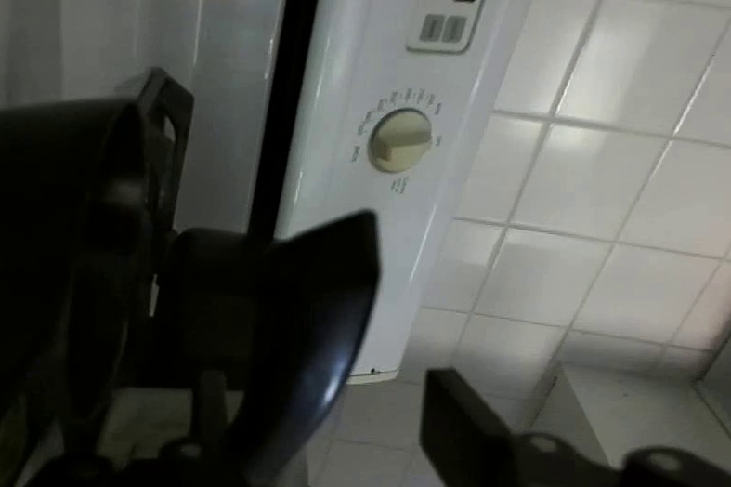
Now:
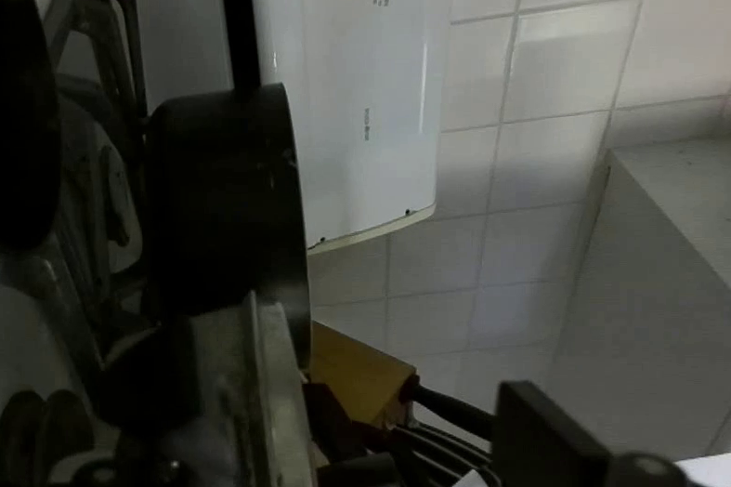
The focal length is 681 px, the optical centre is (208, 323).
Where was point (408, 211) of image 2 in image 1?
[373, 370]
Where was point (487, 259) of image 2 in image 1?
hidden
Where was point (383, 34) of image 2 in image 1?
[392, 214]
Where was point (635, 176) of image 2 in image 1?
[578, 392]
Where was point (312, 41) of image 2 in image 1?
[330, 203]
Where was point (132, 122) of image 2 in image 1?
[157, 235]
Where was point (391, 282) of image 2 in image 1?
[339, 424]
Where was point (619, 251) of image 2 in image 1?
hidden
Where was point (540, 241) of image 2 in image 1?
hidden
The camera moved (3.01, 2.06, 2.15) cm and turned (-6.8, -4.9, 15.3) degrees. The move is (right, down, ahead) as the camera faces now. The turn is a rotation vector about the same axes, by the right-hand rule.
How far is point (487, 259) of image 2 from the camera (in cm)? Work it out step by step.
Match in image 1: hidden, so can't triangulate
Estimated depth ≈ 82.0 cm
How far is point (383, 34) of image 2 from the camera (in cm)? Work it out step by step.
Match in image 1: (392, 214)
Lens distortion: small
Corrected for the turn = (392, 214) rotated by (6.8, 4.9, -15.3) degrees = (413, 70)
Shift in y = 70 - 34 = 36 px
Pixels from centre = 70 - 323 = -253 px
Depth = (focal length * move down - pixels from centre * move ahead) / shift = (681 * 2.06 - (-253) * 2.15) / 36 = (1402.86 - (-543.95)) / 36 = 1946.81 / 36 = 54.1 cm
